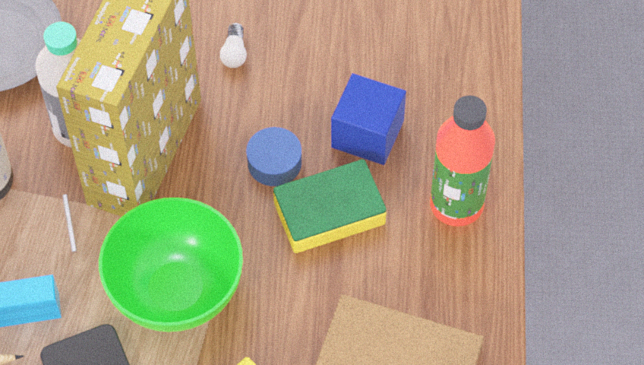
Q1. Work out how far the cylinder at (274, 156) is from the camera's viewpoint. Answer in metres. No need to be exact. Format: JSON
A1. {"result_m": 1.6}

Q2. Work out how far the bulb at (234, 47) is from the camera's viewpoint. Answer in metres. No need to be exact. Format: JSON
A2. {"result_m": 1.7}

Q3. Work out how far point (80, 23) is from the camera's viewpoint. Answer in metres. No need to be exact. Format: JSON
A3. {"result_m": 1.7}

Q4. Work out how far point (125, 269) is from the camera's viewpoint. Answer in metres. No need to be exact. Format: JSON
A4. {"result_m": 1.5}

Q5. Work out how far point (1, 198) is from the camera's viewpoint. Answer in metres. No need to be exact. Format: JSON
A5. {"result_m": 1.6}

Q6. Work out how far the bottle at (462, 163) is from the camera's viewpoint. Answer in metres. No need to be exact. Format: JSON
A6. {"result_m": 1.5}

